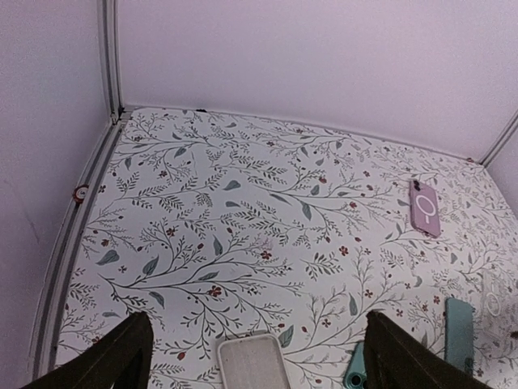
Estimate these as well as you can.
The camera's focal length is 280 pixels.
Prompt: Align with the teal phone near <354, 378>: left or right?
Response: Right.

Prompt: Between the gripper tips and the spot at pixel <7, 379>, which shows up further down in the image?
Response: The spot at pixel <7, 379>.

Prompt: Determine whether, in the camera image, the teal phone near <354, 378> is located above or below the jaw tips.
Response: Below.

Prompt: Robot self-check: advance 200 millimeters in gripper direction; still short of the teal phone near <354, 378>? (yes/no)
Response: No.

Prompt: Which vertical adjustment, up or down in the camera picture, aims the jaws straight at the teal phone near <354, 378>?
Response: Down.

